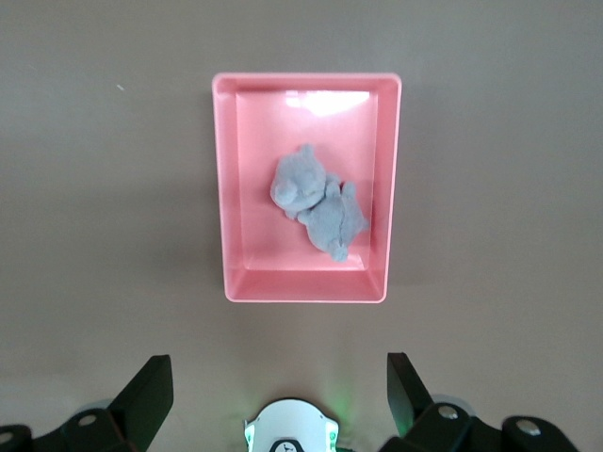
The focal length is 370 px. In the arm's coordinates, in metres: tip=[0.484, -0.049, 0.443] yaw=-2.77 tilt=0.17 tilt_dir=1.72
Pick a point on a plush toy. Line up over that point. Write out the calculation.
Plush toy: at (314, 201)
Where the gripper would land: (303, 194)
Gap right in the picture ≈ 0.015 m
Gap up in the picture ≈ -0.012 m
Picture right, in the arm's axes = (cos(yaw), sin(yaw)) = (cos(-2.77), sin(-2.77)) = (-0.932, -0.363)
Picture up, in the arm's axes = (-sin(yaw), cos(yaw)) = (0.363, -0.932)
Move = gap right × picture right + gap up × picture up = 0.015 × (-0.932, -0.363) + (-0.012) × (0.363, -0.932) = (-0.018, 0.006) m
New position = tip + move = (0.484, -0.049) + (-0.018, 0.006) = (0.466, -0.043) m
Distance to move = √((-0.018)² + 0.006²) = 0.019 m
Lined up to begin with (within 0.02 m)? 0.019 < 0.02, so yes
